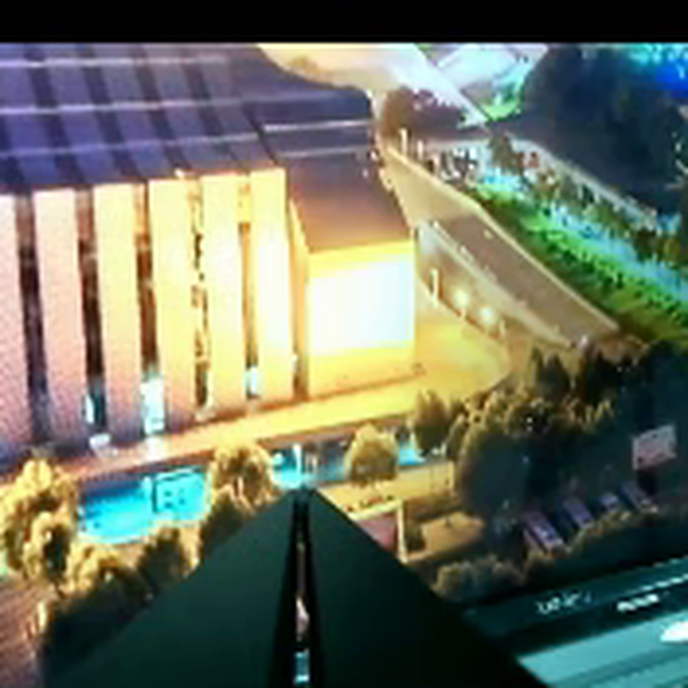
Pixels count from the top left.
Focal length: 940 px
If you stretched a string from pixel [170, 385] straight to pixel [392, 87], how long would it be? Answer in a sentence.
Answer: The direct distance between pixel [170, 385] and pixel [392, 87] works out to 5.6 inches.
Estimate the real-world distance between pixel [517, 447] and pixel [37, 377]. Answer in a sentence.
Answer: Measured in 3D, the distance from pixel [517, 447] to pixel [37, 377] is 8.0 inches.
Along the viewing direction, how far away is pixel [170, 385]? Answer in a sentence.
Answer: The distance from the camera to pixel [170, 385] comes out to 12.8 inches.
